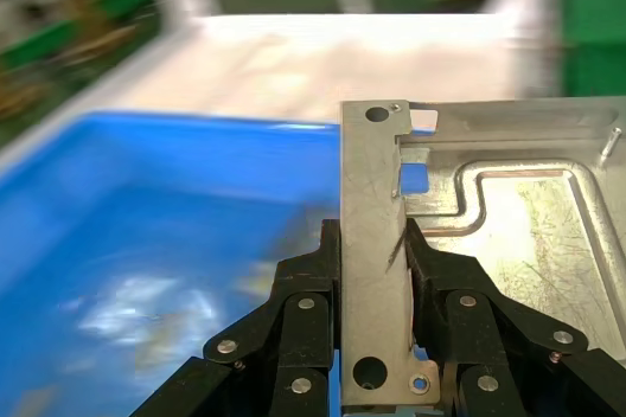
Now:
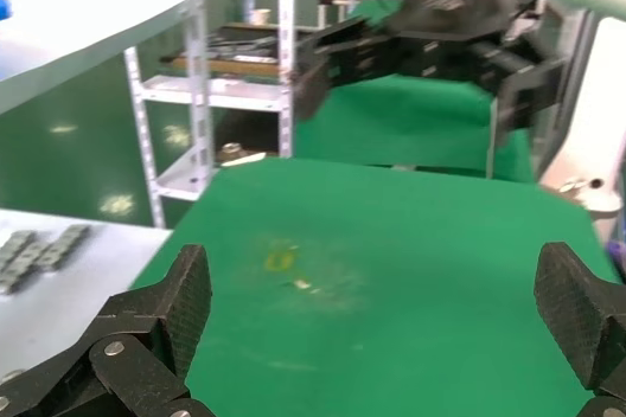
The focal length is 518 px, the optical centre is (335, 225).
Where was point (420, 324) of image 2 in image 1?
out of view
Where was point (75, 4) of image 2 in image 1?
[423, 73]
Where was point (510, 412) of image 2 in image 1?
out of view
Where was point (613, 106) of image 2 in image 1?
out of view
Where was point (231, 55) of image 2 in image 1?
hidden
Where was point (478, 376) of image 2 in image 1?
out of view
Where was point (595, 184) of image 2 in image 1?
out of view
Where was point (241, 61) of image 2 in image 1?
hidden
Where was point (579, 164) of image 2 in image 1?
out of view
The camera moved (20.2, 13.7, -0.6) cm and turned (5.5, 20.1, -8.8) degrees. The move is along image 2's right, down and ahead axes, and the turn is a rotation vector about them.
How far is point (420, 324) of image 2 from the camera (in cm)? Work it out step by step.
Same point in image 1: out of view, so can't triangulate
Depth ≈ 55.5 cm
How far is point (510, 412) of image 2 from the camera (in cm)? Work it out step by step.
Same point in image 1: out of view, so can't triangulate
Depth ≈ 46.7 cm
